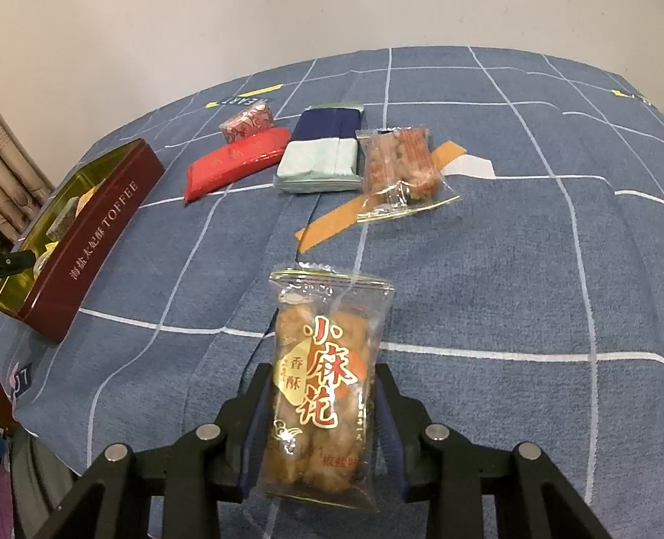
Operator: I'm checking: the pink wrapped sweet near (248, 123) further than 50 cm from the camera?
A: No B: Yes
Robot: A
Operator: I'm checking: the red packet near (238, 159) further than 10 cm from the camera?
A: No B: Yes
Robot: B
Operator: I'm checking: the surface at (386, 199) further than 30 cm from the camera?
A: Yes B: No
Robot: B
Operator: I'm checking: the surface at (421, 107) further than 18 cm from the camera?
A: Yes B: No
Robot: A
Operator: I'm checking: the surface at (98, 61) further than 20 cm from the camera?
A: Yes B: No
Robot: A
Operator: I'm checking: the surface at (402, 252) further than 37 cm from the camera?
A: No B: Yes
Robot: A
